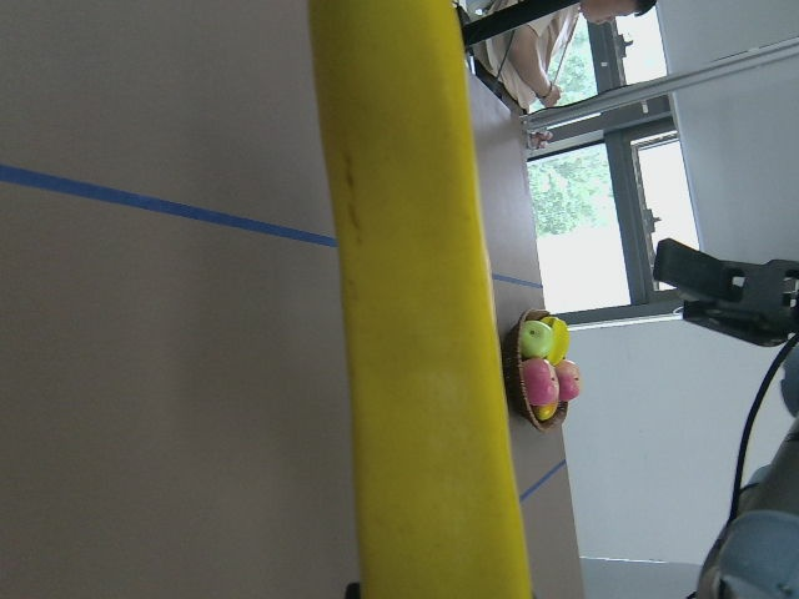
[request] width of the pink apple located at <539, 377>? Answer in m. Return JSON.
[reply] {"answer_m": 0.057}
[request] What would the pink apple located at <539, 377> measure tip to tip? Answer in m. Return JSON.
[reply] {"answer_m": 0.080}
